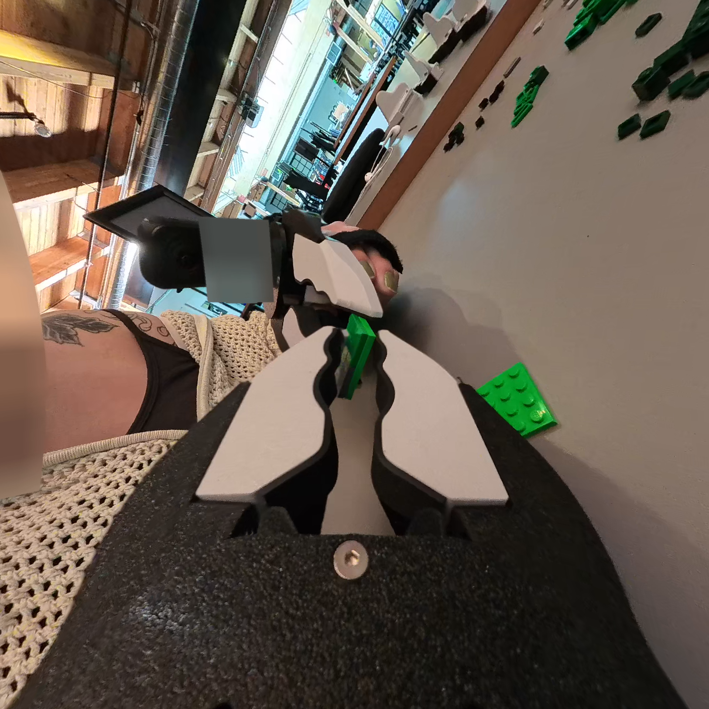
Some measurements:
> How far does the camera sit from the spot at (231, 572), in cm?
approximately 4.8cm
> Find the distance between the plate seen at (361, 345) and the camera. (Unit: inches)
approximately 5.0in
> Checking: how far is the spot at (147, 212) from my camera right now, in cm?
approximately 65.4cm
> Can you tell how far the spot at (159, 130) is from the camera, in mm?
approximately 3932mm
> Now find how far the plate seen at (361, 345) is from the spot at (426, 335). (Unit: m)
approximately 0.100m
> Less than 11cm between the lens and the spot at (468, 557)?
yep
